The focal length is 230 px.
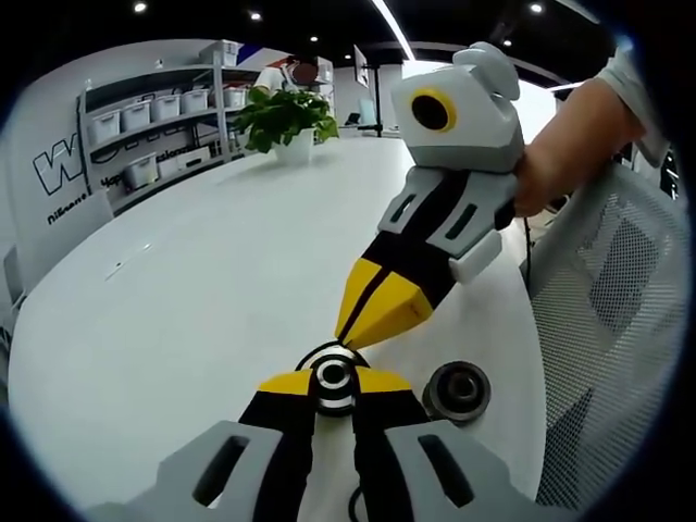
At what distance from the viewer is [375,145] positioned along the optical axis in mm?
1134

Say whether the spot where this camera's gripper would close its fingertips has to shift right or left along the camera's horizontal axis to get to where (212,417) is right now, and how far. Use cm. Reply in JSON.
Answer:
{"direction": "left", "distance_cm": 9.1}

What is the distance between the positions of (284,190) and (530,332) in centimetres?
50.0

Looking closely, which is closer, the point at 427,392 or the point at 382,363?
the point at 427,392

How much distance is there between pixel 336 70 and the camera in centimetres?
395.8

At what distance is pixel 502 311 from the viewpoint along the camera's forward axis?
17.5cm

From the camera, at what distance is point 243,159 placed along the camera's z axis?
108.9 centimetres

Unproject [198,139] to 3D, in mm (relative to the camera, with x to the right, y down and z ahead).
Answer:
(-1768, -1529, 2090)

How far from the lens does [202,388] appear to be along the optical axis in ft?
0.418

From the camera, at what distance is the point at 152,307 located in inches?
7.68

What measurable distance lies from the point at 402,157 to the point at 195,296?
83.2cm

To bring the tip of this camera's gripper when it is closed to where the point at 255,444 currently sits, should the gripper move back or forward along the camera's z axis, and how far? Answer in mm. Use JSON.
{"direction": "back", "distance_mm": 68}

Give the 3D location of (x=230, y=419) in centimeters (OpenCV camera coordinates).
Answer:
(-7.4, 9.9, 11.1)

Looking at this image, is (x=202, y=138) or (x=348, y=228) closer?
(x=348, y=228)

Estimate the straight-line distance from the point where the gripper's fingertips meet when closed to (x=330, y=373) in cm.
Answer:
1.6

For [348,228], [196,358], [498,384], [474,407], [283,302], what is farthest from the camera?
[348,228]

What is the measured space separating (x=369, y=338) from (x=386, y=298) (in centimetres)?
2.3

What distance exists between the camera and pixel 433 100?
92 millimetres

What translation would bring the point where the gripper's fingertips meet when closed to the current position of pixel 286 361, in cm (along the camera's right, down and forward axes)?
(-4.4, 1.0, 3.5)

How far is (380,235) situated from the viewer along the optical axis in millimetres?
142

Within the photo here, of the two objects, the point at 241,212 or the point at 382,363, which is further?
the point at 241,212

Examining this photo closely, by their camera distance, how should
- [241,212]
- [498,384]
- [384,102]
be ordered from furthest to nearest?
1. [384,102]
2. [241,212]
3. [498,384]

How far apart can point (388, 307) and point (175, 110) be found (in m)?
2.445

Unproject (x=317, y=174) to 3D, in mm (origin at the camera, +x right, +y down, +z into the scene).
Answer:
(-73, -247, 590)

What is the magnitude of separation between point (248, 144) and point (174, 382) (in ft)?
2.512

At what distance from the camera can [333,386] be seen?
11.6cm

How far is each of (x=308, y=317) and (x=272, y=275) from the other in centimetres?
7.3
